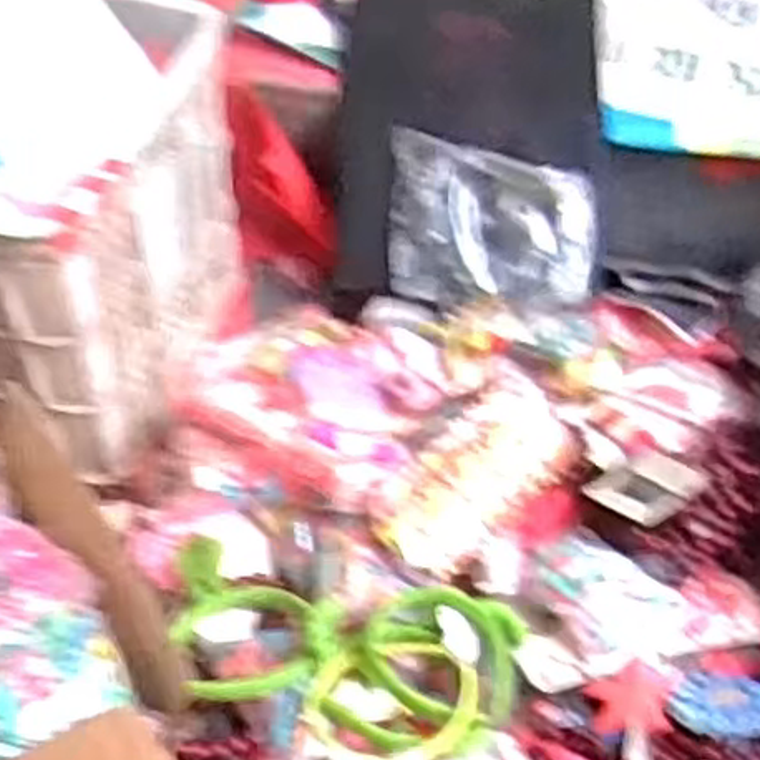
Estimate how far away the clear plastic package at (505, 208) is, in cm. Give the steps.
Opposite edges: (388, 216), (597, 216)
True size ≈ 21.2 cm
Size in the image = 597 − 388 = 209 px
Focal length ≈ 1120 px
Distance from the camera = focal length × true size ÷ size in the image = 1120 × 21.2 ÷ 209 = 113.6 cm
